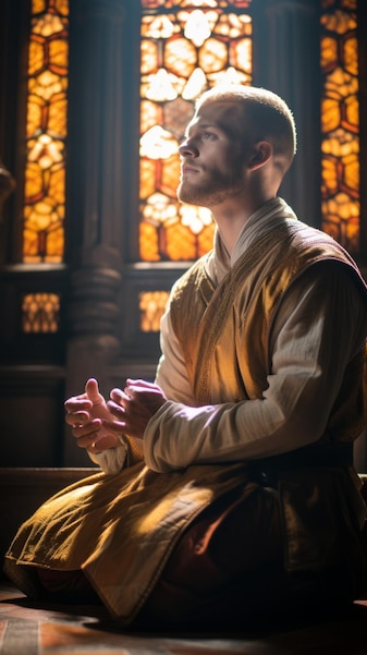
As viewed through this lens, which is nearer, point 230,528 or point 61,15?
point 230,528

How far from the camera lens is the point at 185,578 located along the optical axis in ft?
6.24

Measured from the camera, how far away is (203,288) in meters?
2.47

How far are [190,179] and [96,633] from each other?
114 centimetres

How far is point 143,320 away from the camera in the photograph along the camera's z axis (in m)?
5.01

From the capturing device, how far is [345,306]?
208cm

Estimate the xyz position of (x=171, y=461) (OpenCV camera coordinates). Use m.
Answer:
(-0.03, 0.30, 2.11)

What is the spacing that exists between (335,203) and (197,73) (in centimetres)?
106

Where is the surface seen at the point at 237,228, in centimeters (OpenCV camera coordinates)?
(14, -26, 241)

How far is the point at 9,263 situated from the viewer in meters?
5.17

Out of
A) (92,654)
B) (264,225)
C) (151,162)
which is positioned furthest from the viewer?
(151,162)

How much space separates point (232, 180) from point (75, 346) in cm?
256

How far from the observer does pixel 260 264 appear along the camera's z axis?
2237 millimetres

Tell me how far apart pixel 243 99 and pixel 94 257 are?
8.66 feet

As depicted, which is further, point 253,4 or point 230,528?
point 253,4

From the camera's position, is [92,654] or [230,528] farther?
[230,528]

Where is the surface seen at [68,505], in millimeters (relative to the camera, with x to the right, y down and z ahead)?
(-294, 452, 2384)

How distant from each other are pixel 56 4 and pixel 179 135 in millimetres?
1124

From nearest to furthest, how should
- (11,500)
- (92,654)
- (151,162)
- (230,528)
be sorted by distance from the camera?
(92,654), (230,528), (11,500), (151,162)

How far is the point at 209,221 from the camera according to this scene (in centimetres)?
510

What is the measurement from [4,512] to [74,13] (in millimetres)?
3238

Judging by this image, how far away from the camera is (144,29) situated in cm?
534

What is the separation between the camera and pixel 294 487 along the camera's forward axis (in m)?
2.04
